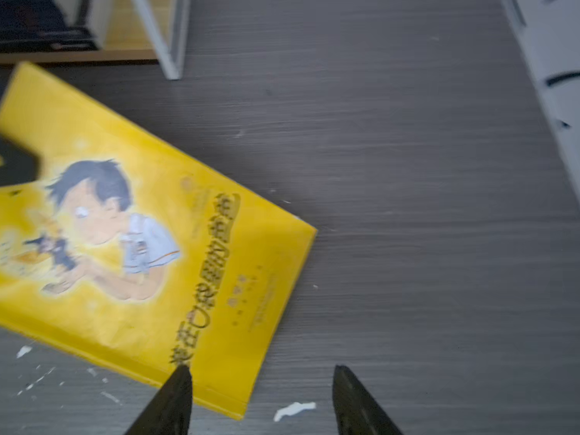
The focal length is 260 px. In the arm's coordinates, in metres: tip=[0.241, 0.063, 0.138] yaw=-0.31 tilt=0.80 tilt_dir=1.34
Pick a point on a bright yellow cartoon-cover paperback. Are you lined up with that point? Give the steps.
Bright yellow cartoon-cover paperback: at (130, 259)
Where the gripper would land if lowered straight down: (273, 348)
Gap right in the image ≈ -0.095 m
Gap up in the image ≈ 0.059 m
Image right, in the arm's axes = (cos(yaw), sin(yaw)) = (cos(-0.31), sin(-0.31)) = (0.952, -0.305)
Image up, in the arm's axes = (-sin(yaw), cos(yaw)) = (0.305, 0.952)
Move = gap right × image right + gap up × image up = -0.095 × (0.952, -0.305) + 0.059 × (0.305, 0.952) = (-0.072, 0.085) m
Goal = tip + move = (0.241, 0.063) + (-0.072, 0.085) = (0.169, 0.148) m
Distance to move = √((-0.072)² + 0.085²) = 0.111 m
Lined up (within 0.02 m)? 0.111 ≥ 0.02, so no
